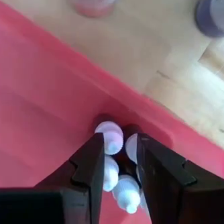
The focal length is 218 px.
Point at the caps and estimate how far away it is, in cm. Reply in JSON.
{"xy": [111, 174], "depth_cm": 12.7}
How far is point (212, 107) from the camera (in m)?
0.17
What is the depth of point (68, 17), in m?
0.15
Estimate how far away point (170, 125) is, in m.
0.17
